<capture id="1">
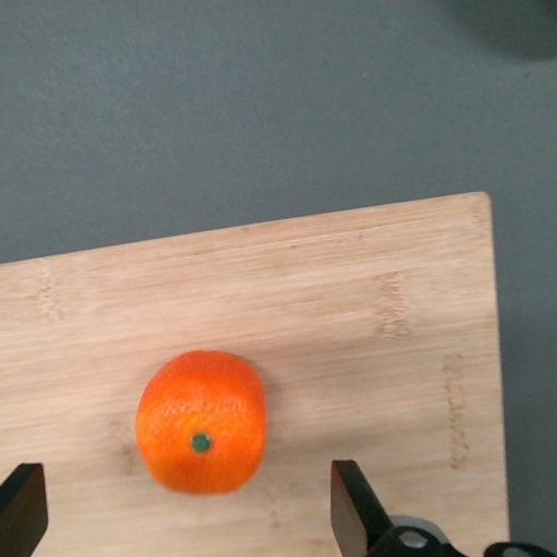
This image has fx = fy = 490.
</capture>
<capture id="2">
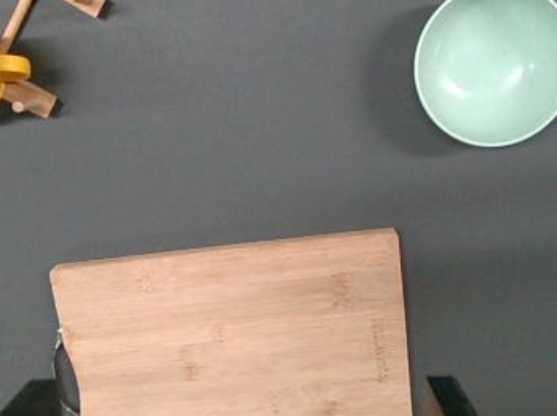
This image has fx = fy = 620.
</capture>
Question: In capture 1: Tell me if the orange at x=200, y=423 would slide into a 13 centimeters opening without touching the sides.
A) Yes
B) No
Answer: A

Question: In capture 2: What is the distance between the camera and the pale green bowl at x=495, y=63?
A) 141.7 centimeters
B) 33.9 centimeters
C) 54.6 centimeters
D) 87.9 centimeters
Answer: C

